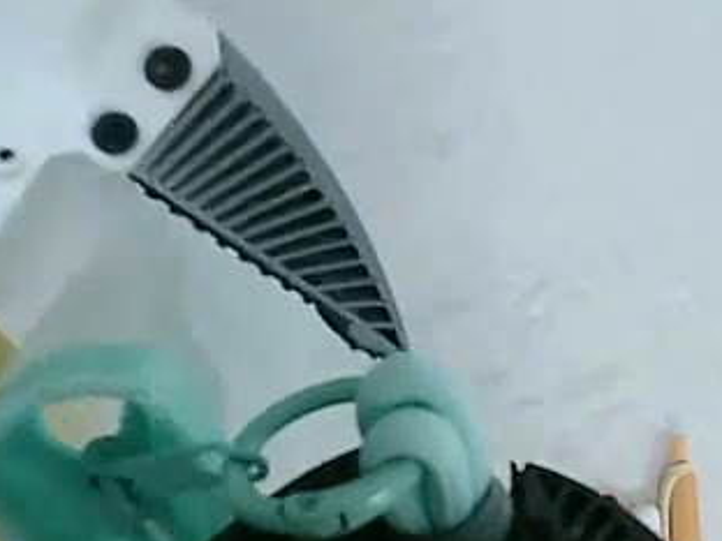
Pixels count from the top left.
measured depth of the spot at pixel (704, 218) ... 15.9 in
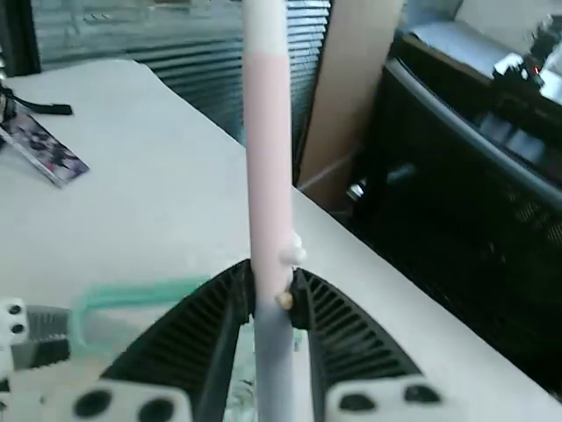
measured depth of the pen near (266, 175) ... 4.5 in
